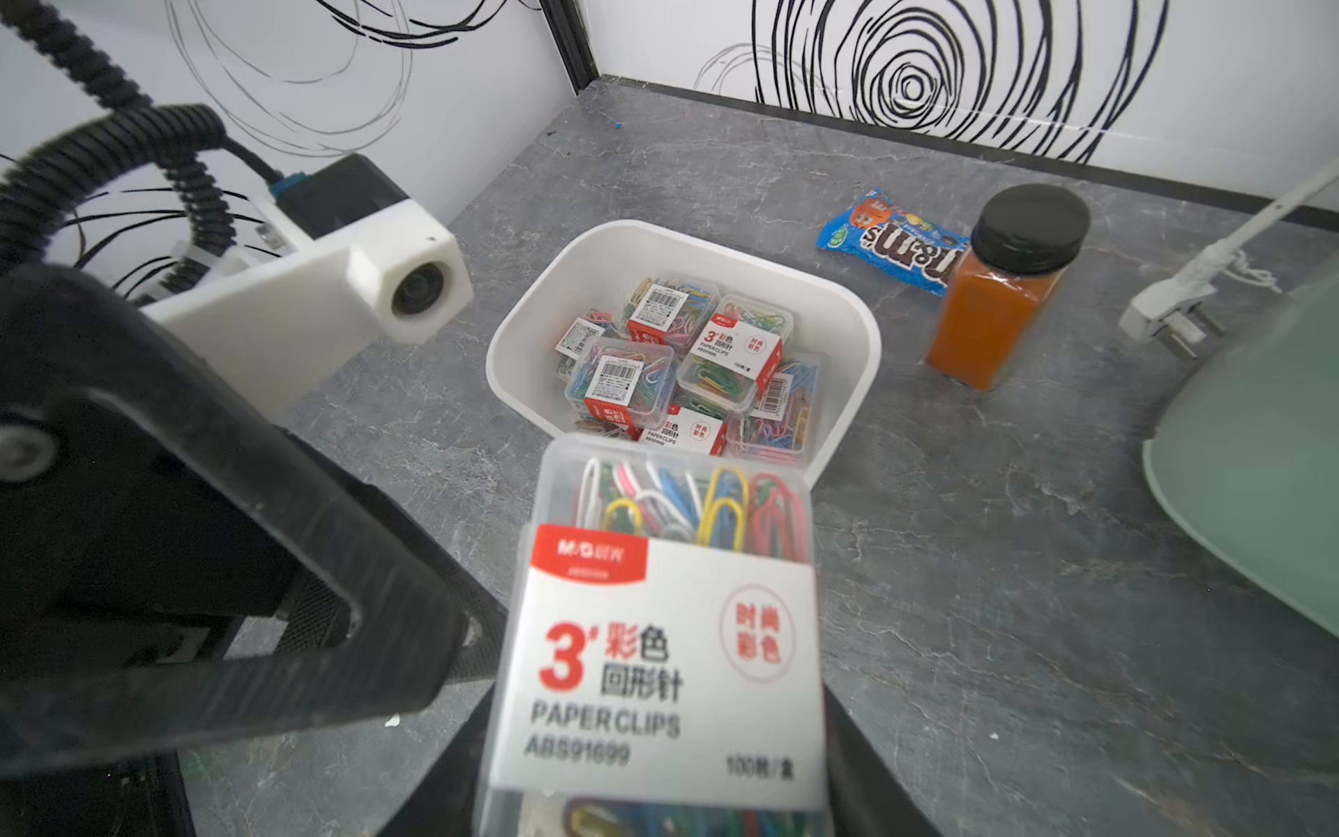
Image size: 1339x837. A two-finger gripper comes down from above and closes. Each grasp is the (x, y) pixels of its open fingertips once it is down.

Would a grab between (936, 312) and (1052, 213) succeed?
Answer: Yes

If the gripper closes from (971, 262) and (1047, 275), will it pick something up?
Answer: No

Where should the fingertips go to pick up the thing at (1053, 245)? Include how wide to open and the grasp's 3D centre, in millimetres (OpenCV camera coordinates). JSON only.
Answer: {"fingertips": [[938, 253], [1089, 287]], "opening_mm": 67, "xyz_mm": [180, -70, 239]}

